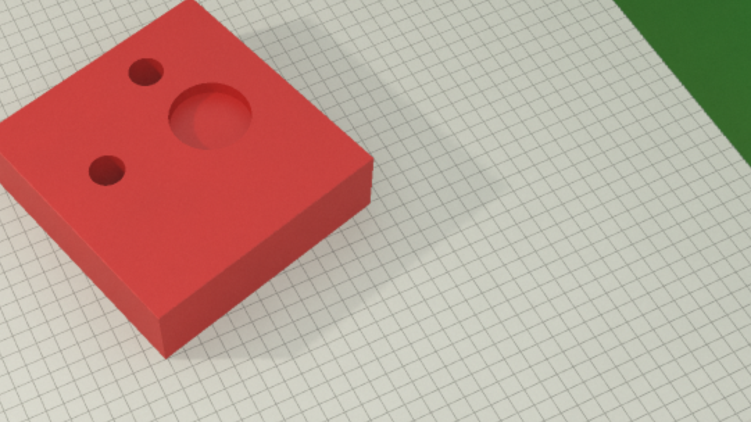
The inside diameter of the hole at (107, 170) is 0.8 inches.
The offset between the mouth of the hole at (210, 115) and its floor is 0.4 inches.
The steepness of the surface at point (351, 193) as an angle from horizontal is 90 deg.
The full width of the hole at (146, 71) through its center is 0.8 inches.
